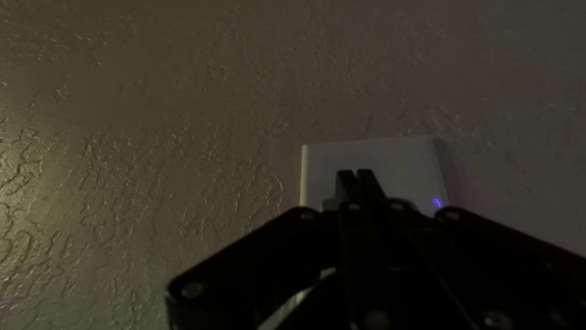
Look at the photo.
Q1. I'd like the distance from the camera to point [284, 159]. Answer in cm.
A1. 22.0

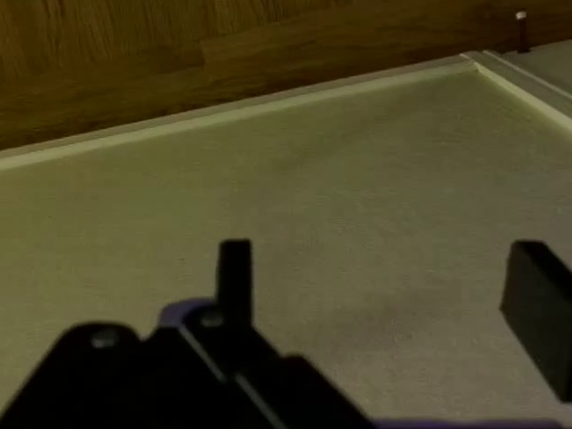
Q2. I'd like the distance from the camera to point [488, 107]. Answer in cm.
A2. 99.8

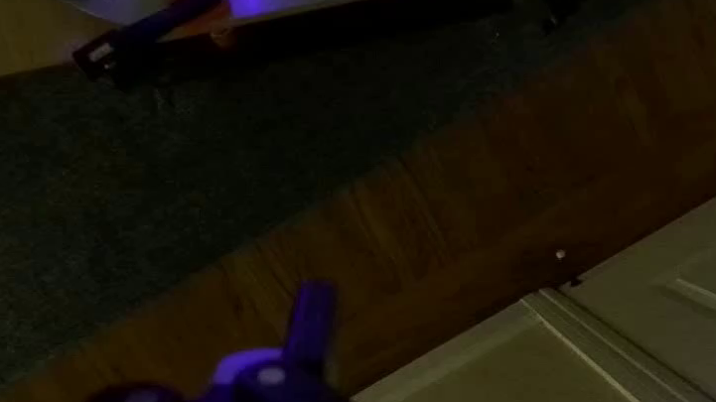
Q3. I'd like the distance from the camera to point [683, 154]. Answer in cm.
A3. 149.7

